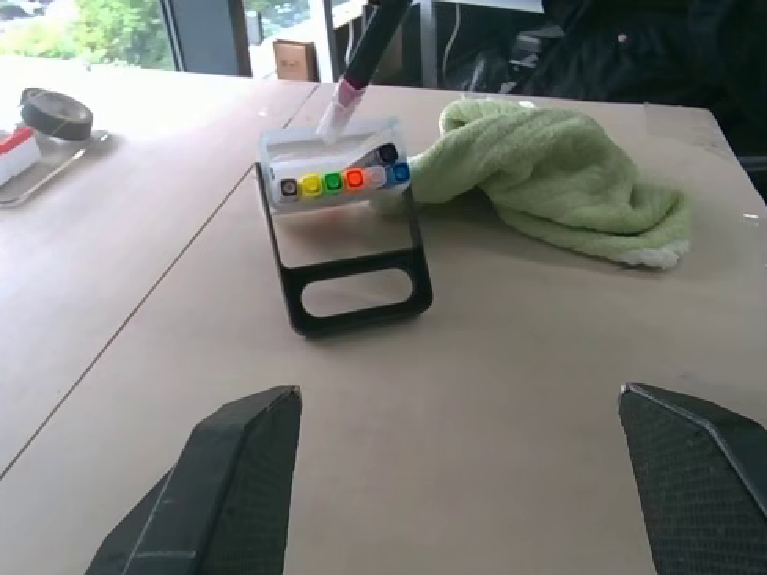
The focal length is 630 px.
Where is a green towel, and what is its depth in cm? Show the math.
Position in the image: (558, 179)
Opposite edges: (440, 138), (689, 218)
Size in pixels = √((689 − 440)² + (218 − 138)²) = 262 px
Physical size ≈ 16.1 cm
Depth = focal length × physical size / size in pixels = 630 × 16.1 / 262 = 38.7 cm
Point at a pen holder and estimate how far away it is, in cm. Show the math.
Position in the image: (307, 172)
Opposite edges: (327, 144), (363, 326)
Size in pixels = √((363 − 327)² + (326 − 144)²) = 186 px
Physical size ≈ 9.3 cm
Depth = focal length × physical size / size in pixels = 630 × 9.3 / 186 = 31.5 cm
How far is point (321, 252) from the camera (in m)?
0.368
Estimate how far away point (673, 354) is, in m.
0.318
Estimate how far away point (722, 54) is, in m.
0.709
